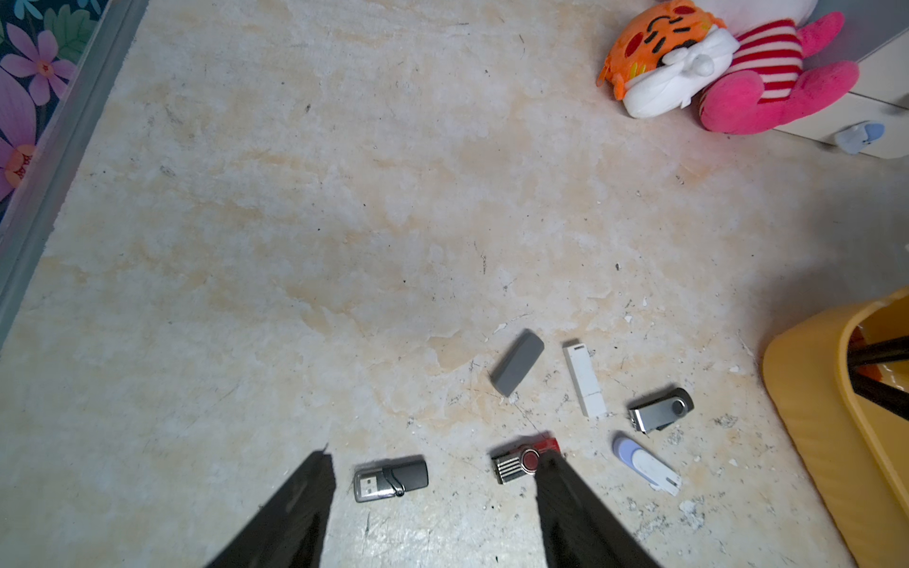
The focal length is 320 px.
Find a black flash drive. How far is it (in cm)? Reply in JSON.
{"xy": [386, 482], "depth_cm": 23.3}
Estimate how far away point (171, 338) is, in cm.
24.1
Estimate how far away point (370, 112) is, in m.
0.305
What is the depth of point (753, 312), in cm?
31.0
